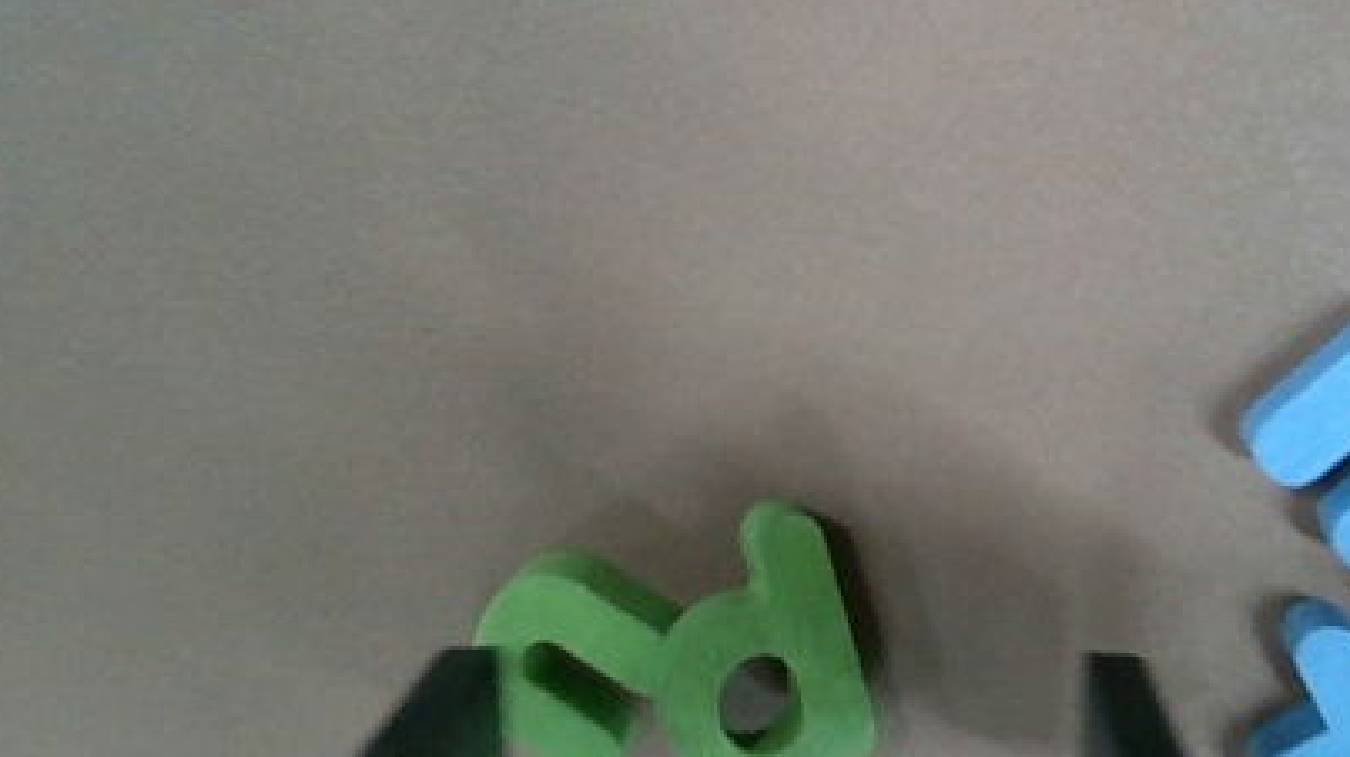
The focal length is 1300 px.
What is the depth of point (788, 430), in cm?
15.9
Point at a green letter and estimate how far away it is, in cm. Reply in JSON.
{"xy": [782, 614], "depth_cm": 15.2}
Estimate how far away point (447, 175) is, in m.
0.158
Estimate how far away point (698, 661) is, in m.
0.153
